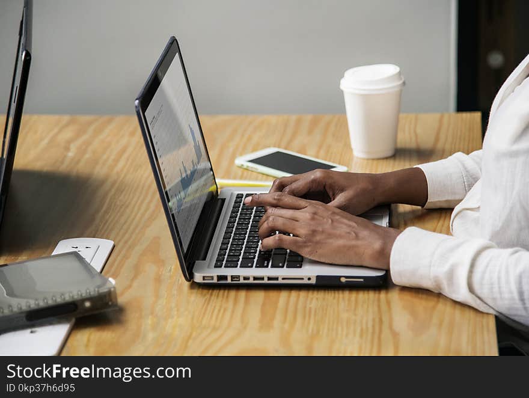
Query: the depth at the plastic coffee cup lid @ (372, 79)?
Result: approx. 153.9 cm
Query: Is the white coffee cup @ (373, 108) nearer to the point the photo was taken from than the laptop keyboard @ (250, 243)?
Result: no
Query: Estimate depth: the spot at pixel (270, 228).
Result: approx. 126.3 cm
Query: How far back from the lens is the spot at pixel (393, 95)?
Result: approx. 154.9 cm
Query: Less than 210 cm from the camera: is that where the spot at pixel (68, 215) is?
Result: yes
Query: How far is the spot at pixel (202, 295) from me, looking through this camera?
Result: approx. 121.3 cm
